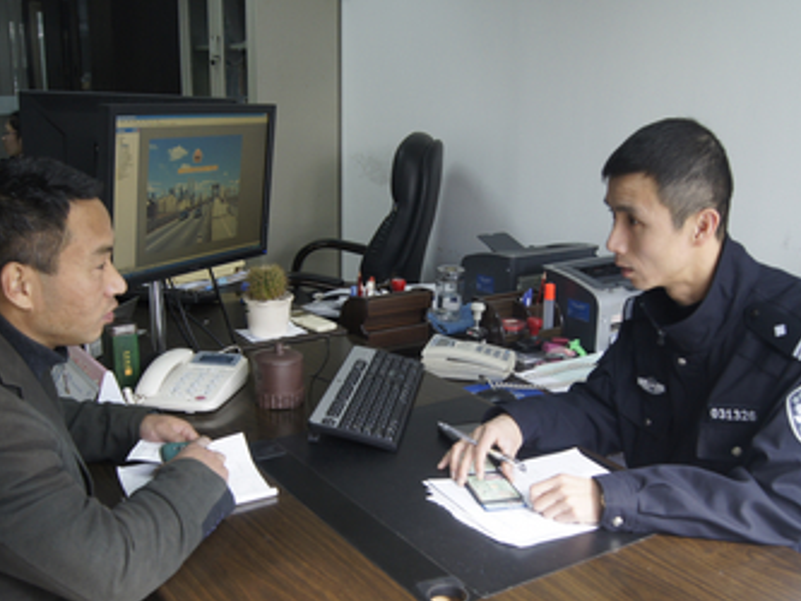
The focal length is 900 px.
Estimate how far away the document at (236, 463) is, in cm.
152.7
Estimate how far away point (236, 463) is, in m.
1.514
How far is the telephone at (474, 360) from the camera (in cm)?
231.6
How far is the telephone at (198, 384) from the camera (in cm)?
184.3
